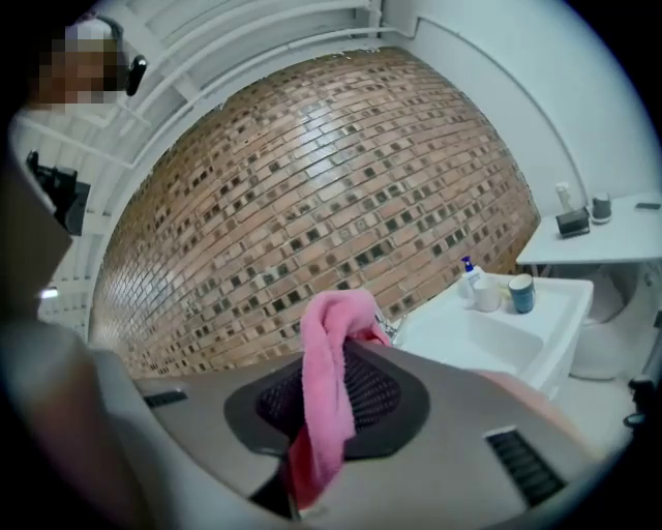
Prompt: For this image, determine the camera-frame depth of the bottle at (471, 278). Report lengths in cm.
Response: 47 centimetres.

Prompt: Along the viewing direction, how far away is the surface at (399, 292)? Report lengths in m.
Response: 0.61 metres.

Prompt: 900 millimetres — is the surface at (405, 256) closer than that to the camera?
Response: Yep.

